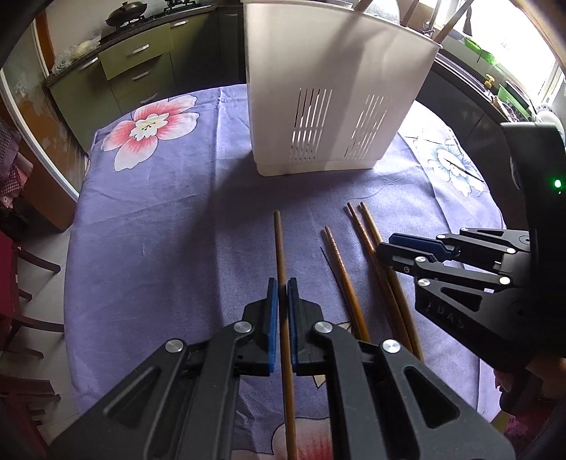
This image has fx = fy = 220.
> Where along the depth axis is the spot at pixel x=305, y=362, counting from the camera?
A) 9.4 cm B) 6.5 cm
B
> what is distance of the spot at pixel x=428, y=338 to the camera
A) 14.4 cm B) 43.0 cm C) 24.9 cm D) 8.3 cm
A
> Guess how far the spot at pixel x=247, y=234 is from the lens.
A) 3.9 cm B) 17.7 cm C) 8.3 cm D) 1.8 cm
B
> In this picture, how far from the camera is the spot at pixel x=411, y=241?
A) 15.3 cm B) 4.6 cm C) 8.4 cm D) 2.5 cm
A
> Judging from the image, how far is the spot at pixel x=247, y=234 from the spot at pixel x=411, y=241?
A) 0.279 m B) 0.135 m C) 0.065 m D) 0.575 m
B
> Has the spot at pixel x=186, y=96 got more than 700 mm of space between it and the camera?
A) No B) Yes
A
